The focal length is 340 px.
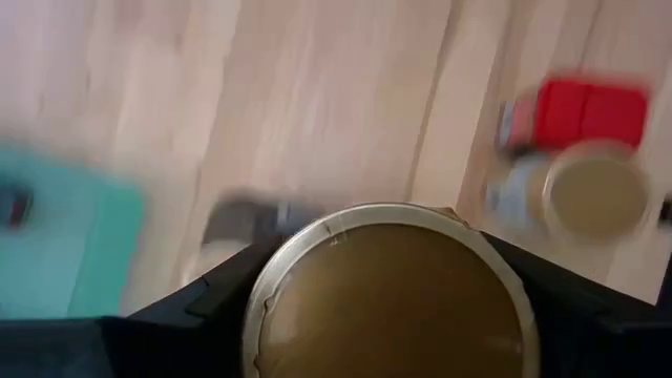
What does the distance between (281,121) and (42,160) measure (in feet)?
0.80

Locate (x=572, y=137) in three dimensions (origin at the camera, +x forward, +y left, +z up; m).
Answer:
(0.213, -0.148, 0.035)

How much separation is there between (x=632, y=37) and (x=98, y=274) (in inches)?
20.92

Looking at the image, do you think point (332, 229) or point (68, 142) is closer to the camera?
point (332, 229)

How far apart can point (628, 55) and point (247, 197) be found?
0.35 meters

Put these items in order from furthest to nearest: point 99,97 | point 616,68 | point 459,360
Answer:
point 99,97 → point 616,68 → point 459,360

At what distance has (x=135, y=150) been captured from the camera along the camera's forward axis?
1.066 ft

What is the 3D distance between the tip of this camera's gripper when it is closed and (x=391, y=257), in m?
0.04

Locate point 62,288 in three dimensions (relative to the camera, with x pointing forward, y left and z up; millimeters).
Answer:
(334, 274, -95)

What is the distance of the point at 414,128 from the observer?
0.30m

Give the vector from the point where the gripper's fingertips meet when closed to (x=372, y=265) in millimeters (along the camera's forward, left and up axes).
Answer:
(-35, 3, 3)

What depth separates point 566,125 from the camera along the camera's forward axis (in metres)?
0.21

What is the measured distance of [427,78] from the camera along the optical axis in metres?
0.30

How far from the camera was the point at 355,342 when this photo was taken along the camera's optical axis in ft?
0.24

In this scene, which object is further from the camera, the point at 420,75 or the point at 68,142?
the point at 68,142

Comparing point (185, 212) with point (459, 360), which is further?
point (185, 212)

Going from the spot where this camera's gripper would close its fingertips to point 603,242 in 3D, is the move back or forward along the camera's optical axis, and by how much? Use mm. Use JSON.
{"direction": "forward", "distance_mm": 75}

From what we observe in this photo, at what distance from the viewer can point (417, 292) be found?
0.240 feet

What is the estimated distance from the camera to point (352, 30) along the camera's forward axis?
0.31 m

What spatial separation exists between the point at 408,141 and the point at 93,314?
1.137 ft

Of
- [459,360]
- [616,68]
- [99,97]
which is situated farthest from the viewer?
[99,97]

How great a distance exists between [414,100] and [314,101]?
0.294 feet

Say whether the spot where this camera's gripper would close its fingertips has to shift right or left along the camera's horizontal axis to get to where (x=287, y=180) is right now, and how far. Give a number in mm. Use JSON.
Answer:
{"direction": "left", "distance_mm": 58}

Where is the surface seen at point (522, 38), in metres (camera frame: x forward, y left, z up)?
(0.293, -0.160, 0.134)

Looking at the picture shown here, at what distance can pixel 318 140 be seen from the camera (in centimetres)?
31.0

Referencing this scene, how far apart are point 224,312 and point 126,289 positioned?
13.02 inches

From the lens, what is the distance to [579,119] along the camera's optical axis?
213mm
